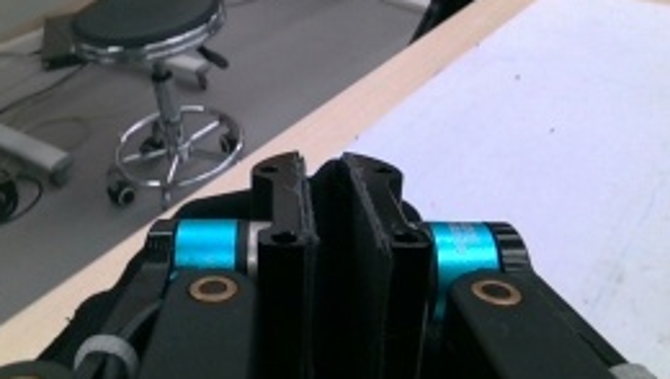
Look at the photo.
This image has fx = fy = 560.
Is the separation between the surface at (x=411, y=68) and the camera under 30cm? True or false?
false
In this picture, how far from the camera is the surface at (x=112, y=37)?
1.005m
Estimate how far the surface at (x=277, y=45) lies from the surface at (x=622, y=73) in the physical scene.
1.623m
